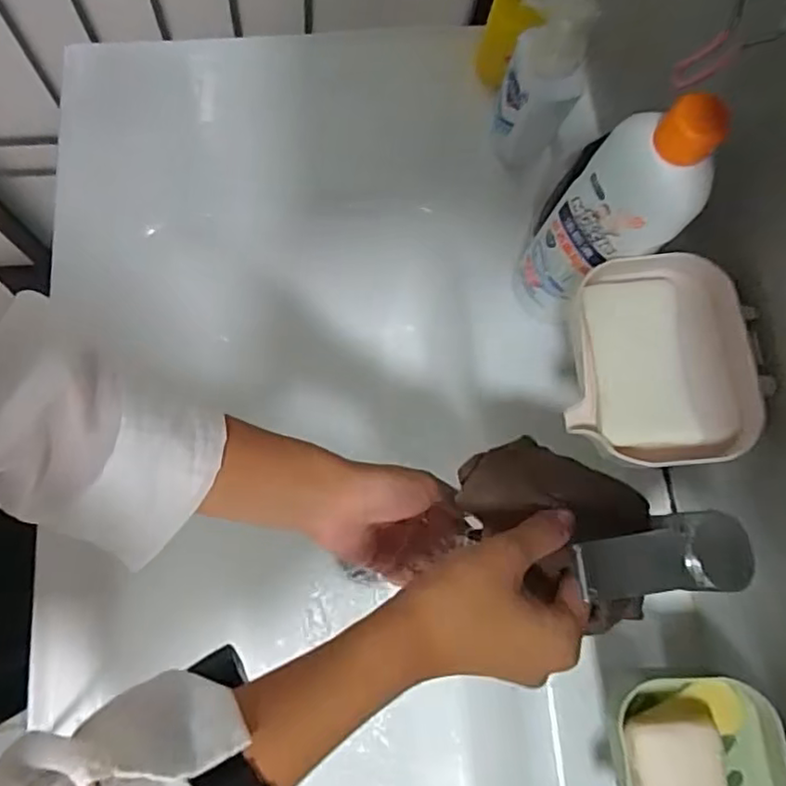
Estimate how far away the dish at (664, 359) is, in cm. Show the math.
Edge pixels: (664, 253), (664, 467)
Actual span ≈ 13.6 cm
Apparent span = 467 - 253 = 214 px
Focal length ≈ 630 px
Depth = focal length · actual span / apparent span = 630 · 13.6 / 214 = 40.0 cm
